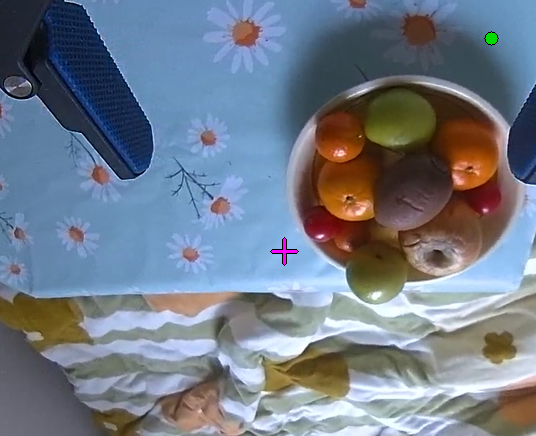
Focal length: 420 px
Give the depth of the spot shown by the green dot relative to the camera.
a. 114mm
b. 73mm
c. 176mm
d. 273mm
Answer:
d
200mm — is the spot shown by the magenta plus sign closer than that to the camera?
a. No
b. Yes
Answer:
a
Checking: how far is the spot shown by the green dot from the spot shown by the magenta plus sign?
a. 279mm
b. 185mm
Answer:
a
